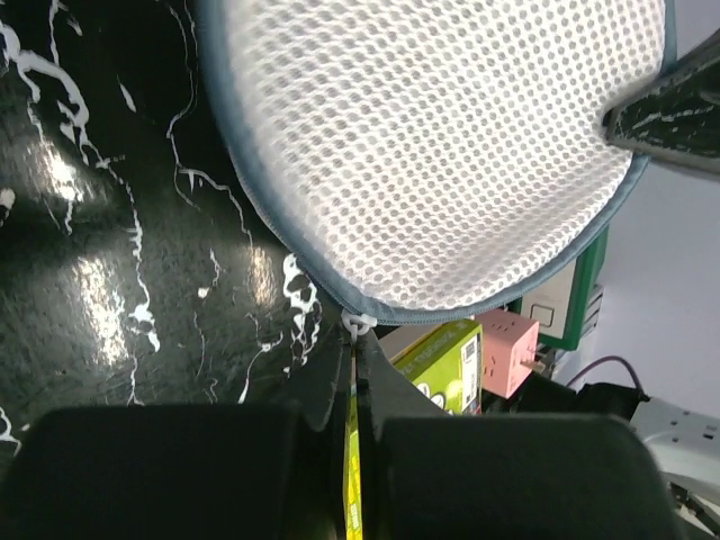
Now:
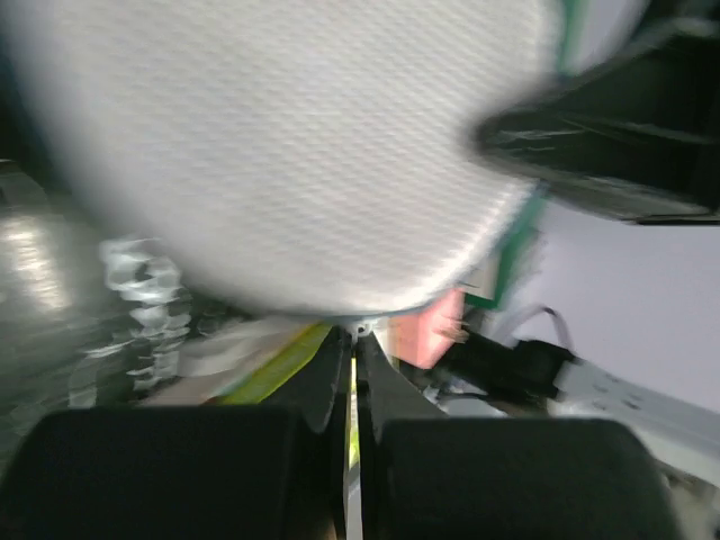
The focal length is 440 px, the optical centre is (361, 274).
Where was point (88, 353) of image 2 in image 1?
[263, 347]
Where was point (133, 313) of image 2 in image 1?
[296, 318]
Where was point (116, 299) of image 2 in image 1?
[287, 305]
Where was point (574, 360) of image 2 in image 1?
[648, 400]
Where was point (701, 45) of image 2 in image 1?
out of view
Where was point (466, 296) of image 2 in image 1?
[541, 334]
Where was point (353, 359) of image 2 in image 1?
on the gripper
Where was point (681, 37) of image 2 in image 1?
out of view
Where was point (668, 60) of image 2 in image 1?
out of view
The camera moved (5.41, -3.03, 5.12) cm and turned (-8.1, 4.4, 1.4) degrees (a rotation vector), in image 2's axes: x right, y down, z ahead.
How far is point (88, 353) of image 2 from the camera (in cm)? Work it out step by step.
Match in image 1: (263, 347)
Lens distortion: small
With the camera's turn undone = (263, 347) rotated by (8.1, -4.4, -1.4) degrees = (230, 288)
Shift in x = 230 - 88 = 142 px
Pixels from centre = 230 - 361 = -131 px
Depth = (focal length * move right - pixels from centre * move ahead) / shift = (440 * 5.41 - (-131) * 5.12) / 142 = (2380.4 - (-670.72)) / 142 = 3051.12 / 142 = 21.5 cm
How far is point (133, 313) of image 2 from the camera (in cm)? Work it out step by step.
Match in image 1: (296, 318)
Lens distortion: small
With the camera's turn undone = (296, 318) rotated by (8.1, -4.4, -1.4) degrees = (262, 258)
Shift in x = 262 - 133 = 129 px
Pixels from centre = 262 - 361 = -99 px
Depth = (focal length * move right - pixels from centre * move ahead) / shift = (440 * 5.41 - (-99) * 5.12) / 129 = (2380.4 - (-506.88)) / 129 = 2887.28 / 129 = 22.4 cm
